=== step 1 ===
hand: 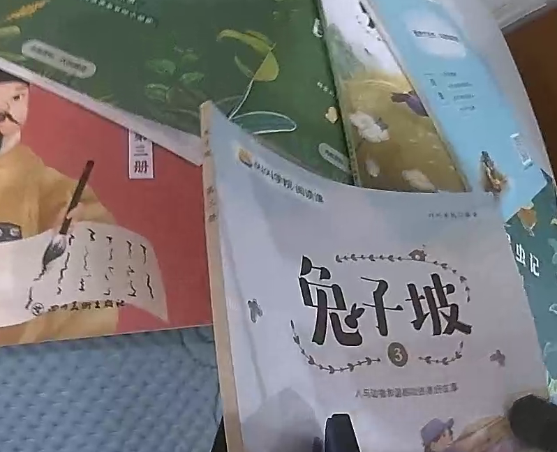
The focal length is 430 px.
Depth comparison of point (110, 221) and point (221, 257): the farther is point (110, 221).
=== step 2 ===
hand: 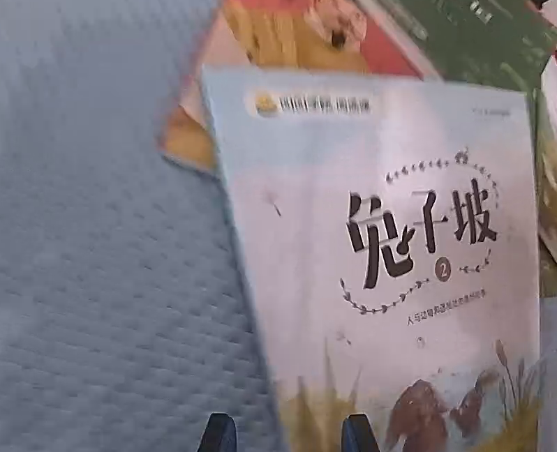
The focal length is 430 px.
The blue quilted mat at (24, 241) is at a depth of 10 cm.
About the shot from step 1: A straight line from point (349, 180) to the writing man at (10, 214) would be 16 cm long.
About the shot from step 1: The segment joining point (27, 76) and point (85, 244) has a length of 8 cm.
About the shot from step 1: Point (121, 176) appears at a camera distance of 17 cm.
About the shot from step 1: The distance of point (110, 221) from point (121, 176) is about 2 cm.
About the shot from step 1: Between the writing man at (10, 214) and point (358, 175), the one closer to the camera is the writing man at (10, 214).
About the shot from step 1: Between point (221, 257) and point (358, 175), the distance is 12 cm.
